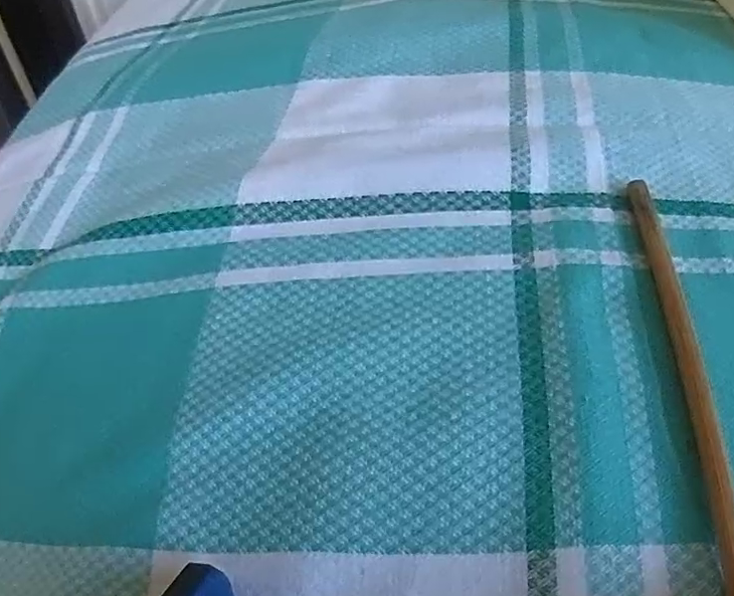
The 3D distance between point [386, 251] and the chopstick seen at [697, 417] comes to 8.7 cm.
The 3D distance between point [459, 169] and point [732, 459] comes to 10.9 cm.
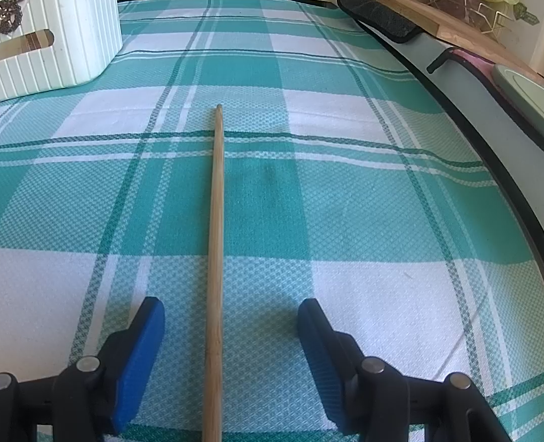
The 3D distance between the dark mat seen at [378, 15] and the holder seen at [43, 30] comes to 43.2 cm.
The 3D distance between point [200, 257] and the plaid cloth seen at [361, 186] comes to 10.3 cm.
